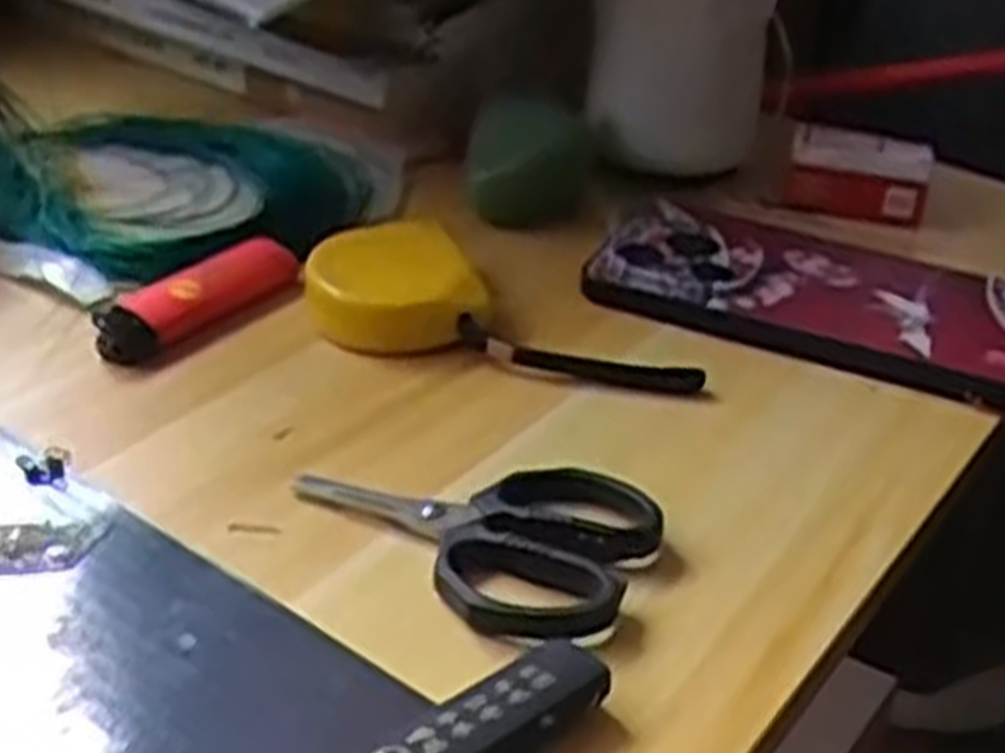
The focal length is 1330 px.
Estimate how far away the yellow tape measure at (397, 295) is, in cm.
44.4
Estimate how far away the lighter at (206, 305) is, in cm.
43.9
